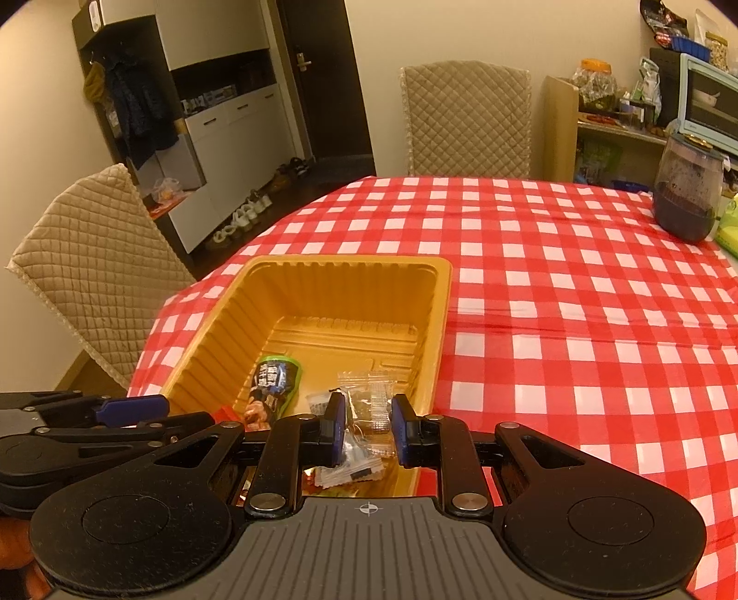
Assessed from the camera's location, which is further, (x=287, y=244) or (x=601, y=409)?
(x=287, y=244)

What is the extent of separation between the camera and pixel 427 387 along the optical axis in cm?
21.6

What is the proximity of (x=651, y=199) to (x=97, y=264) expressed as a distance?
1253 millimetres

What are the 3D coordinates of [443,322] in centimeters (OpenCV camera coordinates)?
(5.6, 0.3, 25.4)

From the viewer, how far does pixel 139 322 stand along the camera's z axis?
79.4 cm

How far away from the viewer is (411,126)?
1.031 m

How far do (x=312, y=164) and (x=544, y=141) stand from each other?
240.9 cm

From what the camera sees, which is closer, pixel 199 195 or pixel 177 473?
pixel 177 473

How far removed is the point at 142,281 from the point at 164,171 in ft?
5.262

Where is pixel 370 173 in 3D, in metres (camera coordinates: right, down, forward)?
(0.020, -1.191, 2.653)

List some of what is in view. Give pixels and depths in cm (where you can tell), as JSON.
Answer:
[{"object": "dark jar", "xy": [687, 194]}, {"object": "clear wrapped snack", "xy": [369, 406]}, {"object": "gold plastic tray", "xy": [222, 314], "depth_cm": 31.1}, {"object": "dark green snack pack", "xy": [272, 383], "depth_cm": 29.8}]

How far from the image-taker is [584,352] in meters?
0.281

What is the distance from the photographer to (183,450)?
0.244 ft

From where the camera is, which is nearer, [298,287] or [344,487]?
[344,487]

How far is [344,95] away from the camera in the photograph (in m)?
2.582

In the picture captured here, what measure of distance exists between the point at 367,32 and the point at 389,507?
58.64 inches

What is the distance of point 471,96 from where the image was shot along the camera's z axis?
918mm

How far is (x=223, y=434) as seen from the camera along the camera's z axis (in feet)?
0.274
